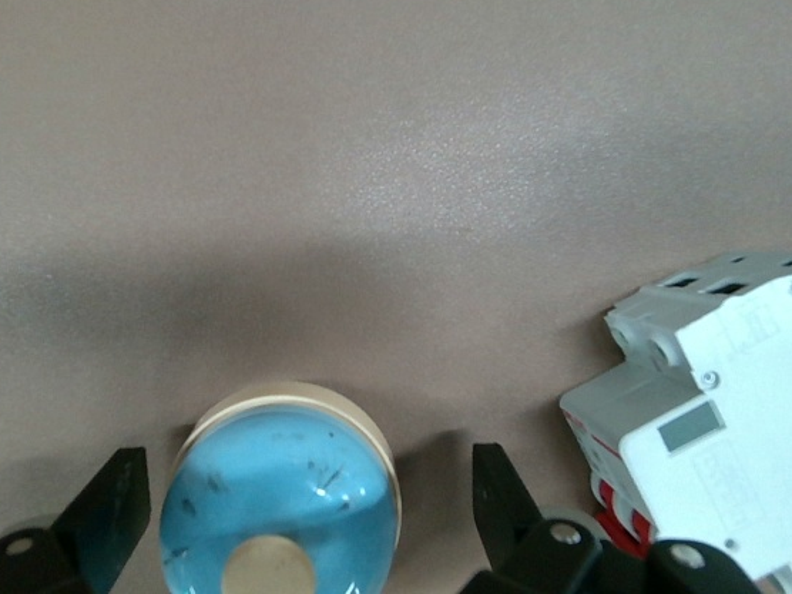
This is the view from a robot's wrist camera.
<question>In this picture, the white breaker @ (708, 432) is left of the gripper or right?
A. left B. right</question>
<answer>B. right</answer>
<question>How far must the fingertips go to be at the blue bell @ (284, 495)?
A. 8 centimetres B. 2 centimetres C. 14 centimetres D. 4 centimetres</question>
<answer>D. 4 centimetres</answer>
